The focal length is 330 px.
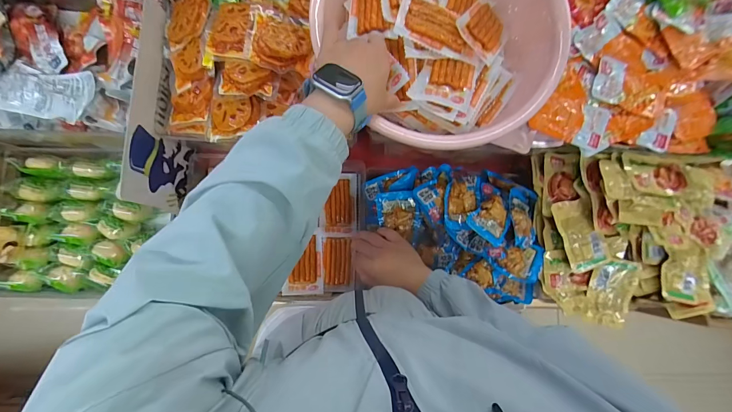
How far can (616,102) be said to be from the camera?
19.74 inches

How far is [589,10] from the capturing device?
0.51 m

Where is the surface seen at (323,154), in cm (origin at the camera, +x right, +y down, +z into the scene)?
(-3.8, -4.6, 29.8)

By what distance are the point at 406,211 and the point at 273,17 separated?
1.150ft

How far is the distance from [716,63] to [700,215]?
241 millimetres

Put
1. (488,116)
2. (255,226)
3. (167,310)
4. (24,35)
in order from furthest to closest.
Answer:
(24,35)
(488,116)
(255,226)
(167,310)

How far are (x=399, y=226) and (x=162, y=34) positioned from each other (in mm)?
467

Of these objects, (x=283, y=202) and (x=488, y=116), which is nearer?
(x=283, y=202)

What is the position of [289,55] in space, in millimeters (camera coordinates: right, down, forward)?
(-106, -208, 459)

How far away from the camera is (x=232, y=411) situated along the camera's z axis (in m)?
0.21

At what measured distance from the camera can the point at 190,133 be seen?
502mm

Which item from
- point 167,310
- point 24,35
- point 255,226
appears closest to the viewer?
point 167,310

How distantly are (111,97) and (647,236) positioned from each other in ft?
2.90

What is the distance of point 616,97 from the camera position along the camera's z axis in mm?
501

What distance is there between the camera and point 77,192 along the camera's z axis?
1.880 ft

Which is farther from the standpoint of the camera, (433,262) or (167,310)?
(433,262)

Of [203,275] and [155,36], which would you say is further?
[155,36]

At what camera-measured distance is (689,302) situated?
557mm

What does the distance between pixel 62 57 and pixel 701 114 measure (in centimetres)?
97.4

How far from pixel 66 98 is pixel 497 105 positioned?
0.63m

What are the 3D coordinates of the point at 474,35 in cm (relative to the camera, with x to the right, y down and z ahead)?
(14.4, -22.6, 44.0)

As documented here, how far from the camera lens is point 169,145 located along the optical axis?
53.4 centimetres

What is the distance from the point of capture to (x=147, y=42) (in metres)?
0.47
